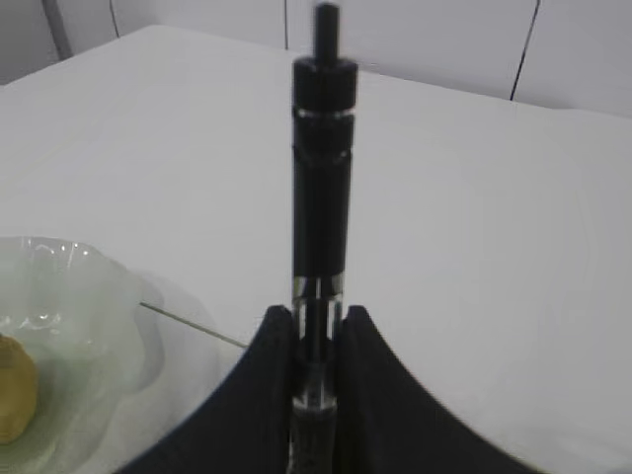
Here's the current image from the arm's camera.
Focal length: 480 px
What's the camera's distance to the point at <28, 214>? 19.8 inches.
What's the camera's distance to the point at <89, 314>? 15.1 inches.
What's the camera's distance to the point at <405, 327>? 15.7 inches.
What's the camera's distance to the point at <295, 451>? 4.9 inches.
What's the camera's distance to the point at <97, 262>? 15.2 inches.
